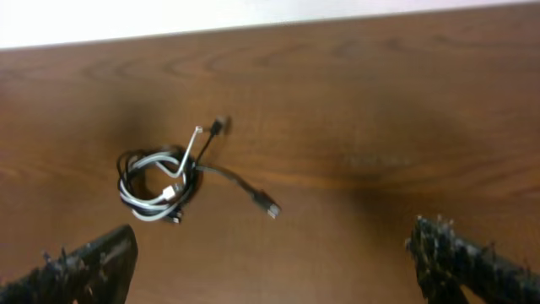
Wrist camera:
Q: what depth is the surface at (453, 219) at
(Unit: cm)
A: The depth is 31.3 cm.
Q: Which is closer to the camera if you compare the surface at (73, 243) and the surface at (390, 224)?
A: The surface at (390, 224), it seems.
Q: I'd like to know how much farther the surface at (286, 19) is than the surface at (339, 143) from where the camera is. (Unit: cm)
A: By about 15.0 cm.
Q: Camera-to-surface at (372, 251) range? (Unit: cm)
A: Roughly 31.4 cm.
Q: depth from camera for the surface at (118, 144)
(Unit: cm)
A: Roughly 46.9 cm from the viewpoint.
